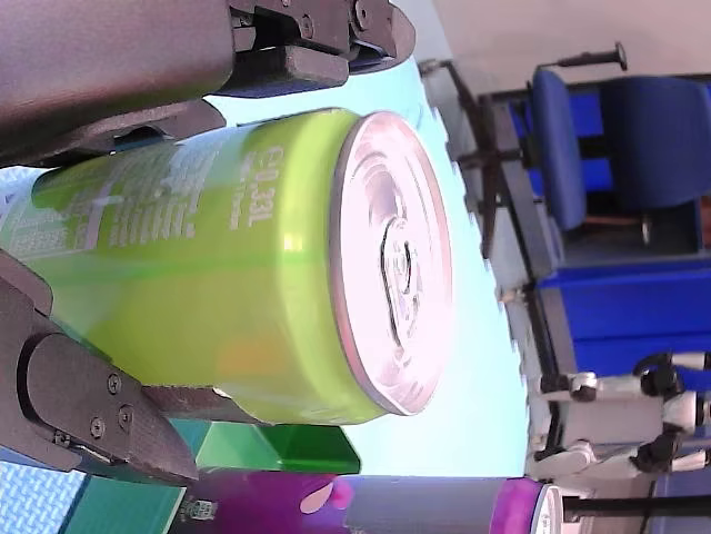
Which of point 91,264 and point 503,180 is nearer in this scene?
point 91,264

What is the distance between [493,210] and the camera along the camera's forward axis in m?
2.13

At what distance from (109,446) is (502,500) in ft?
0.52

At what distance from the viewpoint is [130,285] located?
0.12 metres

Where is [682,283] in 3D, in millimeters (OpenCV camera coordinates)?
(1535, -90, 2661)

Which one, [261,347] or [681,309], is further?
[681,309]

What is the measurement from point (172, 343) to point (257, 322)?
0.058 ft

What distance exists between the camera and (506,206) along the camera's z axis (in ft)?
8.26

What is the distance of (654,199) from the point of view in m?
2.02

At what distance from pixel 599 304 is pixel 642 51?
119.1 centimetres

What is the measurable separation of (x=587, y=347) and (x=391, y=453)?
9.416 ft

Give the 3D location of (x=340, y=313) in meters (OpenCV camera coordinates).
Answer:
(0.005, 0.001, 0.107)

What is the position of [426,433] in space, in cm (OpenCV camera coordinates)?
(8.8, 9.2, 53.0)

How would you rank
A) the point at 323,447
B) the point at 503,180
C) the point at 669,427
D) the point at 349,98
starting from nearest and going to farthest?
the point at 323,447, the point at 349,98, the point at 669,427, the point at 503,180

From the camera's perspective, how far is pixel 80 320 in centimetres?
12.9

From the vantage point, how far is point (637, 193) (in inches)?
80.73

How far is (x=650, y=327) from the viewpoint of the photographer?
2881 mm

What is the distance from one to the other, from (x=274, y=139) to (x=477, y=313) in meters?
0.56

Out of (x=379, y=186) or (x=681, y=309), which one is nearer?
(x=379, y=186)

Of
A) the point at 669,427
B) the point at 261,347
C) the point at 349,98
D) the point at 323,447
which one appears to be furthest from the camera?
the point at 669,427

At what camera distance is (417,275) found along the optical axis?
0.13m

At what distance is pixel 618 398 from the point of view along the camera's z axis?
2199 millimetres

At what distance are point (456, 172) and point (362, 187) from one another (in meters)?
0.55
